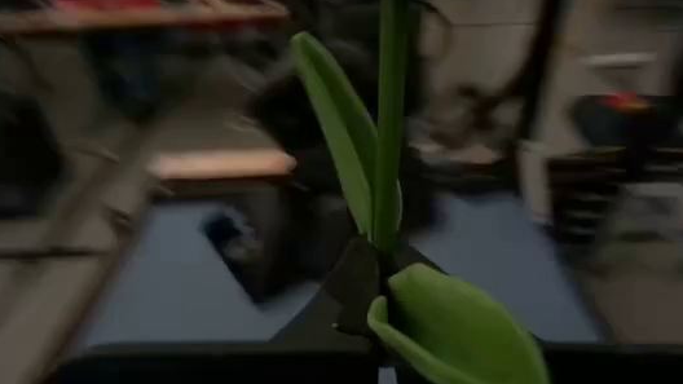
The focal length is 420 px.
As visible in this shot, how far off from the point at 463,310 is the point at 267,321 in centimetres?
57.5

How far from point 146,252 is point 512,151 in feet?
2.30

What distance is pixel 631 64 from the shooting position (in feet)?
5.97

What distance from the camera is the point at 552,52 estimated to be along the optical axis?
2.204 feet

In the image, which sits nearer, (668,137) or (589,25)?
(668,137)

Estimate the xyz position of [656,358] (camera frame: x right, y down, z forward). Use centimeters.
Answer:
(2.6, 1.4, 3.4)

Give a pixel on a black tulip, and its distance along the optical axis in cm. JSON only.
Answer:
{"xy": [388, 105], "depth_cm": 10.2}

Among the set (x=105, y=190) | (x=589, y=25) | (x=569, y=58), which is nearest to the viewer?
(x=105, y=190)

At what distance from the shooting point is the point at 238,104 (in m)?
3.33

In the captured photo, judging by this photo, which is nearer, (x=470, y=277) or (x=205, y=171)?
(x=470, y=277)

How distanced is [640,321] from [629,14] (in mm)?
4400

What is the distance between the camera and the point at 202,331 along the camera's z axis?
594mm

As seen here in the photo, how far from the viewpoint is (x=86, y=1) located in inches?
111.35

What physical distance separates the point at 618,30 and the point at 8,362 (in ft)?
17.32

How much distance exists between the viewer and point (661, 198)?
198.4 cm

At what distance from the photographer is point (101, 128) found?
3095 millimetres

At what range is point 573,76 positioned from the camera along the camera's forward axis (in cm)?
317.2

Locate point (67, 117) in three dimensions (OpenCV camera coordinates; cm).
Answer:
(-213.2, -58.5, 327.1)
